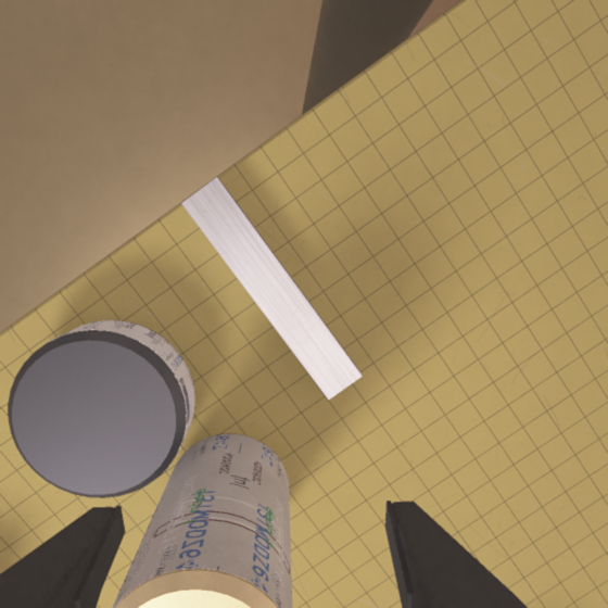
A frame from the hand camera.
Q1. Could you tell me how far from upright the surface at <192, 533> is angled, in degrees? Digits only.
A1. 0

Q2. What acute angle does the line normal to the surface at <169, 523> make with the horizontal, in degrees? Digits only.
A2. 0

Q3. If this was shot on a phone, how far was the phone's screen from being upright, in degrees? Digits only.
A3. 81

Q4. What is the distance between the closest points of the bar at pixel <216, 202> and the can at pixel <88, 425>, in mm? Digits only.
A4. 50

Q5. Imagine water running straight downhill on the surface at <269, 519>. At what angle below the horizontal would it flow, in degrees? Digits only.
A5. 90

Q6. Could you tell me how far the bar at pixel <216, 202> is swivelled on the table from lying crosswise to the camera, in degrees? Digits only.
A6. 54

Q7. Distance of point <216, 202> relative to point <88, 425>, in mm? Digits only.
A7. 123

